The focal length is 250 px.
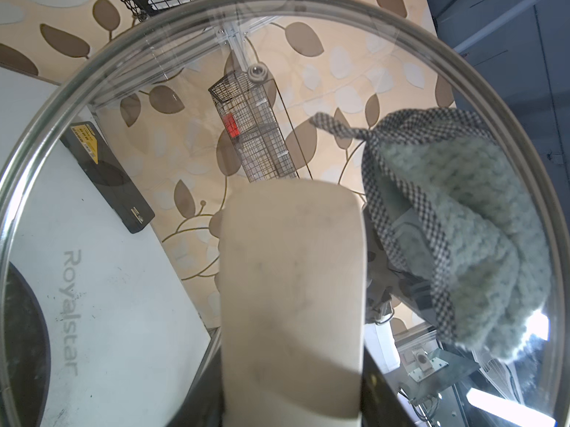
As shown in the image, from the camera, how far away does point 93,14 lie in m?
0.458

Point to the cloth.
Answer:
(460, 229)

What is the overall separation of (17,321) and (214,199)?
0.506 m

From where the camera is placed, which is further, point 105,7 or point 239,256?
point 105,7

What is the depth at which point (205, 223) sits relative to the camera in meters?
0.759

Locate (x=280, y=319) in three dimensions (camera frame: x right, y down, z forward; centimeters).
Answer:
(-0.1, 2.8, 6.9)

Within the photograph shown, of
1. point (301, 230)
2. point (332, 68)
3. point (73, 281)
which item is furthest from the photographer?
point (332, 68)

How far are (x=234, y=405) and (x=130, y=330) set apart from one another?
0.541m

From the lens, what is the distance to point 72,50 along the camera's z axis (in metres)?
0.512

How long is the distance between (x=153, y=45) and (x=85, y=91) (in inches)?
1.73

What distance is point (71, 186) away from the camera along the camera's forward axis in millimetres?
495

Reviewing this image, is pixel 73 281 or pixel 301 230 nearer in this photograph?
pixel 301 230

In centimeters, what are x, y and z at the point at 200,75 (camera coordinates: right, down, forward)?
(-23.2, -35.9, 68.4)

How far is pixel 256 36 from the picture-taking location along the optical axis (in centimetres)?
64.6

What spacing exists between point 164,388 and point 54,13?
680mm

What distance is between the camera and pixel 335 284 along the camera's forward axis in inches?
2.69

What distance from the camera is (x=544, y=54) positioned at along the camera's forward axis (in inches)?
74.39

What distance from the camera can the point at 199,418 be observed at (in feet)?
0.210
